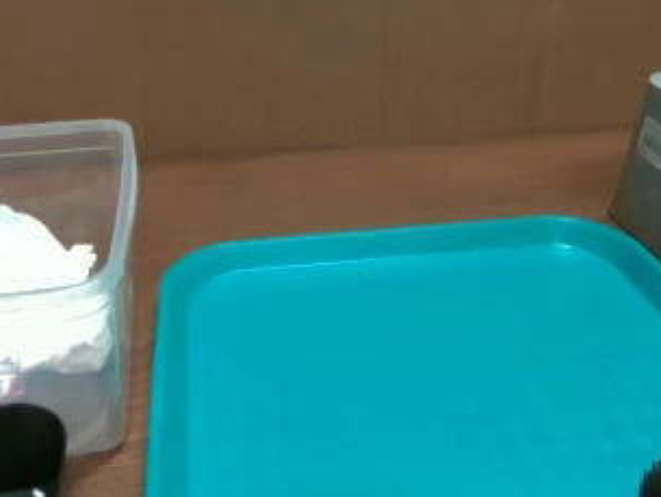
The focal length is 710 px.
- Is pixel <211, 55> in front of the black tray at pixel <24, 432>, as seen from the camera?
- No.
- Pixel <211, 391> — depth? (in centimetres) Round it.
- 35 cm.
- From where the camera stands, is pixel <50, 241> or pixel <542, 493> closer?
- Pixel <542, 493>.
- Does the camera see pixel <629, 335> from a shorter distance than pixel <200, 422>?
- No.
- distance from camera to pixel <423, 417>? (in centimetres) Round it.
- 34 cm.
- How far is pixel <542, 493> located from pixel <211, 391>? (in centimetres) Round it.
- 16 cm.
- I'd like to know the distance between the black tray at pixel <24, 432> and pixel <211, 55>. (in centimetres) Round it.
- 37 cm.
